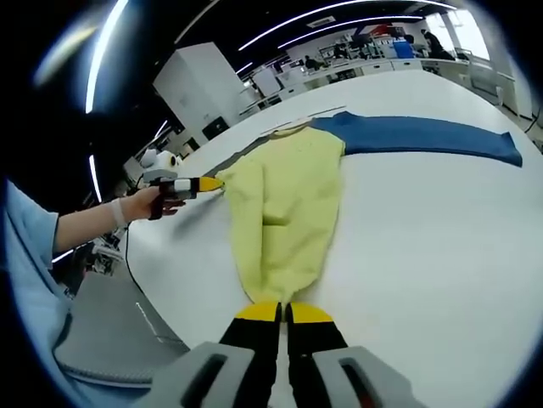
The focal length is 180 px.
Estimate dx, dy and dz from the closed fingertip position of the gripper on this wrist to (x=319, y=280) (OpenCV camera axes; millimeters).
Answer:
(19, -6, 4)

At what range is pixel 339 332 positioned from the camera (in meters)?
0.070

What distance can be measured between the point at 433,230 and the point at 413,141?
0.475 feet

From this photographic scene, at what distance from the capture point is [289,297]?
12.6 cm

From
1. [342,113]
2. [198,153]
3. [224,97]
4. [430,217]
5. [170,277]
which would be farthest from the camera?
[224,97]

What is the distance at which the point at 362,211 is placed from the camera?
6.11 inches

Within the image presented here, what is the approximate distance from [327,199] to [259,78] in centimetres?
248.9

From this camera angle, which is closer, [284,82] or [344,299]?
[344,299]

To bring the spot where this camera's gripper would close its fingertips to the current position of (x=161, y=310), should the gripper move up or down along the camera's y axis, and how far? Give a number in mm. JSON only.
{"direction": "down", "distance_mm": 86}

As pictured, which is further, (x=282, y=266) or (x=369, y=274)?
(x=282, y=266)

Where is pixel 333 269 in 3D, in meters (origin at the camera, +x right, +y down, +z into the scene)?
(0.041, 0.040, 0.133)

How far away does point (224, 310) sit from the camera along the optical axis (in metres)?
0.154

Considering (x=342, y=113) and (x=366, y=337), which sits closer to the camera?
(x=366, y=337)

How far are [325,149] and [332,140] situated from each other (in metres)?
0.027

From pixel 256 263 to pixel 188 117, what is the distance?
11.002ft

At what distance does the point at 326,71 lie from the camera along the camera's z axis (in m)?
1.873

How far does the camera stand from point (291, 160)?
282 millimetres

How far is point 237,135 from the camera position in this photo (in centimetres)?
77.2

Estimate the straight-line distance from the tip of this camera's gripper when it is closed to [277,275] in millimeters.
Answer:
23

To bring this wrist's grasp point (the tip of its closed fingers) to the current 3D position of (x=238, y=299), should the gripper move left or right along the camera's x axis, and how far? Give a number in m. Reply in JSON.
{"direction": "left", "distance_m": 0.051}

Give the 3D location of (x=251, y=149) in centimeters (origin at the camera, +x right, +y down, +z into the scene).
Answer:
(-7.8, -18.5, 45.6)

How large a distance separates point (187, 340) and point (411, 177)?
0.299 m

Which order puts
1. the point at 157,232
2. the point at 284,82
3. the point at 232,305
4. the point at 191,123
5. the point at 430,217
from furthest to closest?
the point at 191,123, the point at 284,82, the point at 157,232, the point at 232,305, the point at 430,217

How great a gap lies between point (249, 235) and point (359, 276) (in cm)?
11.8

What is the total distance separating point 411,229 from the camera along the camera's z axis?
0.385 ft

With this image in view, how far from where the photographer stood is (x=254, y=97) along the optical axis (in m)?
2.141

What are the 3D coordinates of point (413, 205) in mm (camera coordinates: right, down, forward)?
(120, -11, 128)
